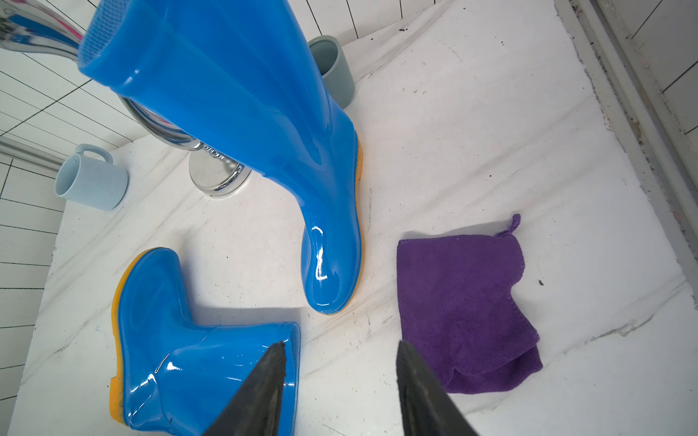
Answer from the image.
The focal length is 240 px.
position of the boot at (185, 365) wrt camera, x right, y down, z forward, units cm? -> (-21.6, 19.4, 34.2)
